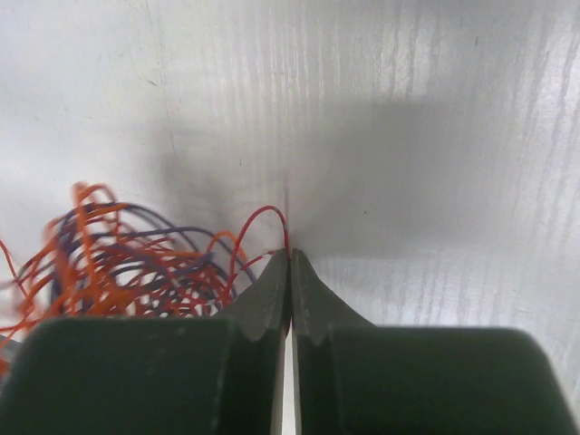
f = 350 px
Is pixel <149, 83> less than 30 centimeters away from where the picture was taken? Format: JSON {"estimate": true}
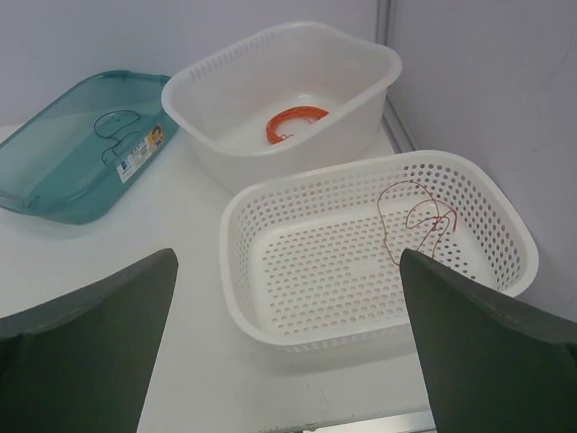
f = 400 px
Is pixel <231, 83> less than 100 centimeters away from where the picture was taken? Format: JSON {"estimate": true}
